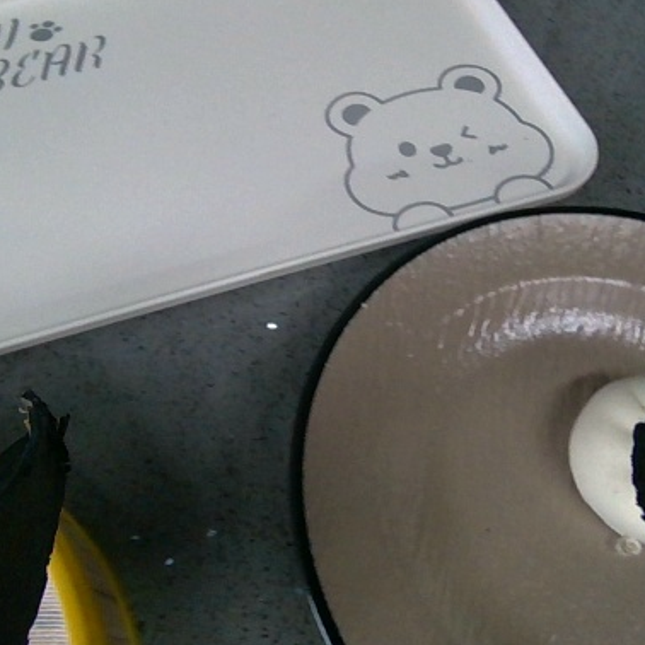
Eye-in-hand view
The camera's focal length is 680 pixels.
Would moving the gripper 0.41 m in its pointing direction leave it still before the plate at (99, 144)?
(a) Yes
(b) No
b

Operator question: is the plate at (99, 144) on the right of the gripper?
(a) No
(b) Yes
a

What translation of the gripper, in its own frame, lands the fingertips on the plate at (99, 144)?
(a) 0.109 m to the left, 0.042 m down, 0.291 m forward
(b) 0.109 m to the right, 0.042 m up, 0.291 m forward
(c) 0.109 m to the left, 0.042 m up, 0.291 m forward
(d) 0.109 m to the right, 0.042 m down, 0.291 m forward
a

